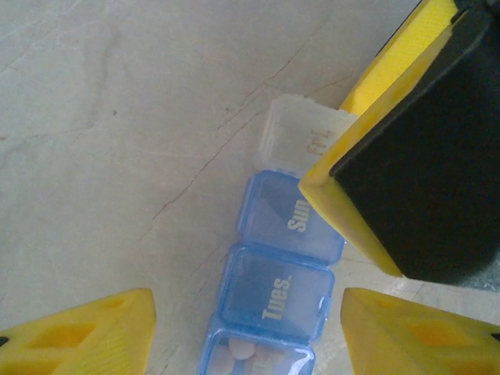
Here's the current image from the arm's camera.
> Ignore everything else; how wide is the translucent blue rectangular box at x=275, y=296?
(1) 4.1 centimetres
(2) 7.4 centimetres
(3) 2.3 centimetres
1
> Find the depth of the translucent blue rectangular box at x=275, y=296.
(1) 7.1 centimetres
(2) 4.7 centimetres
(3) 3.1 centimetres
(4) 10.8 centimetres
4
